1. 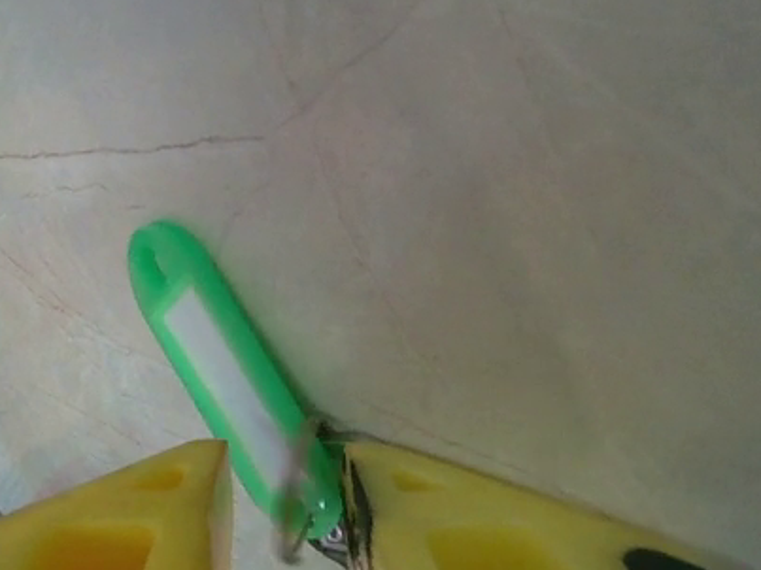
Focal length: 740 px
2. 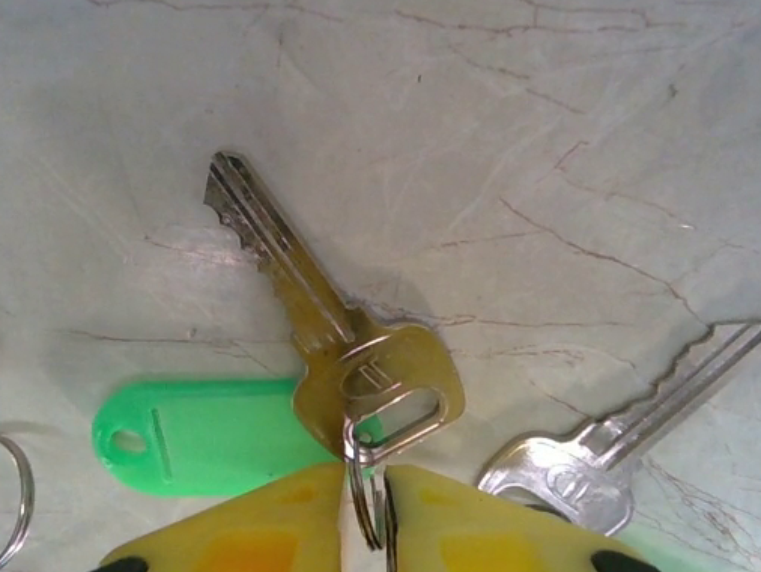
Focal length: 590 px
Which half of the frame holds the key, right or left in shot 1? left
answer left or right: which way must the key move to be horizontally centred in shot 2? left
